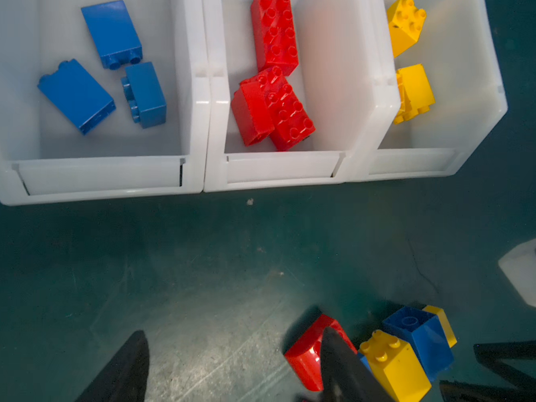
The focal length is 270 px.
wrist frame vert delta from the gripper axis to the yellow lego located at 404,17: 10.0 cm up
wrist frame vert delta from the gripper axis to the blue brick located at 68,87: 5.5 cm up
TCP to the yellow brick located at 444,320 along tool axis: 10.0 cm
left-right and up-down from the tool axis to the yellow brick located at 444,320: 19.4 cm right, 13.1 cm down
